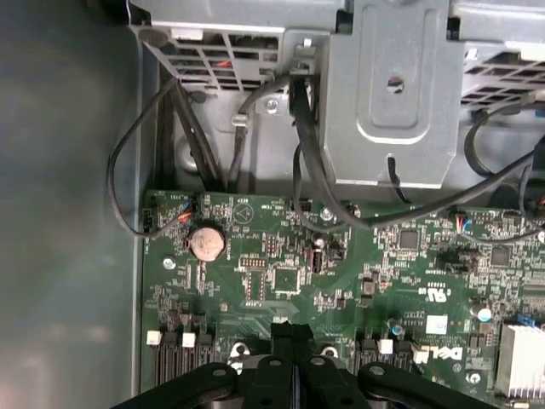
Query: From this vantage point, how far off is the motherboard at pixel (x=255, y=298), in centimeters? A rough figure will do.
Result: 21 cm.
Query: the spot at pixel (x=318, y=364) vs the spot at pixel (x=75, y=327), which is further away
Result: The spot at pixel (x=75, y=327).
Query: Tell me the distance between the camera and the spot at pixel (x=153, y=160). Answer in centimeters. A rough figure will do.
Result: 22 cm.
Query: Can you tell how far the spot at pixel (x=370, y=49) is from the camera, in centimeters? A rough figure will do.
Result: 12 cm.
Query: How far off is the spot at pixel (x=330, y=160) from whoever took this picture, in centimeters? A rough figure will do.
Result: 12 cm.
